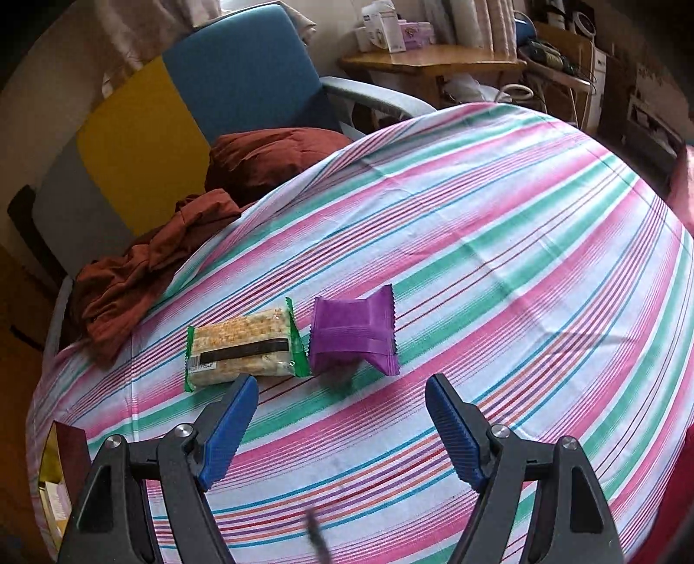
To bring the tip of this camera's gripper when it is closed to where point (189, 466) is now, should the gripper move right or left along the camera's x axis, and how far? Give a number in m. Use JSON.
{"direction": "left", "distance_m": 0.045}

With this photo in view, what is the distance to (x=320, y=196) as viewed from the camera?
0.274m

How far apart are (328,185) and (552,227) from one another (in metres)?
0.240

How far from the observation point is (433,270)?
7.78 inches

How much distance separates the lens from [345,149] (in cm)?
27.7

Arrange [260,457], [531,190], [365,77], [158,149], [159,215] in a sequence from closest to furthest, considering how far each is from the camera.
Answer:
[260,457] → [531,190] → [158,149] → [159,215] → [365,77]

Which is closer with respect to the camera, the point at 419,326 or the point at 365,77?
the point at 419,326

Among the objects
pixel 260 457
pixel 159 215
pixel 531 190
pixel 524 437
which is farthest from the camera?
pixel 159 215

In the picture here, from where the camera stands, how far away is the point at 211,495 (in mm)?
149

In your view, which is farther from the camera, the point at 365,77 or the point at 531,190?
the point at 365,77

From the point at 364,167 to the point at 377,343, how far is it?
0.222 metres

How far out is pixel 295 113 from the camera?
0.622 m

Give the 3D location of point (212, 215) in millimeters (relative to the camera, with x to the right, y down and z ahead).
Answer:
(-144, -98, 263)

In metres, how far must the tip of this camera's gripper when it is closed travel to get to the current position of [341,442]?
0.059

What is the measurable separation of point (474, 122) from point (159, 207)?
0.840 metres

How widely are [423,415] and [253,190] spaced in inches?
16.56

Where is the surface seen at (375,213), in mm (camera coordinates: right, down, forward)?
(33, -85, 242)

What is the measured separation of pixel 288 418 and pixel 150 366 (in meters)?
0.175

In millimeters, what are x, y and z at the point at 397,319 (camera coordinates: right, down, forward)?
(40, 12, 187)

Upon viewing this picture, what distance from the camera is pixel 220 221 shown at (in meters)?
0.270

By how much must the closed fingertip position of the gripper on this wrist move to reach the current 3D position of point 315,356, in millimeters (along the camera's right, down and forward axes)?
(-17, -2, 41)

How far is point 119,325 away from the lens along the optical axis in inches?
9.05

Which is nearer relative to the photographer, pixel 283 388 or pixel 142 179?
pixel 283 388

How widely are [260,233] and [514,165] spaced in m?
0.304

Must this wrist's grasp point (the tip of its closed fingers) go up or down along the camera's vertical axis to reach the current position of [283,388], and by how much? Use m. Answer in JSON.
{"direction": "down", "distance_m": 0.026}

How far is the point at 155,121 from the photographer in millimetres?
477

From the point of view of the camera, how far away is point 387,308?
16.6 cm
